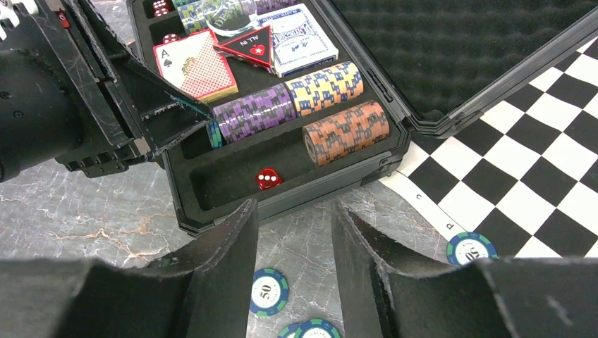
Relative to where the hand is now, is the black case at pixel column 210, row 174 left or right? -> Left.
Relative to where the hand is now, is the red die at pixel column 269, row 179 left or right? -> Left.
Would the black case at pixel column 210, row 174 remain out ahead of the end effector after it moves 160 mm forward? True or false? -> False.
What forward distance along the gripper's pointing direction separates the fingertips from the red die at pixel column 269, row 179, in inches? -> Approx. 3.0 in.
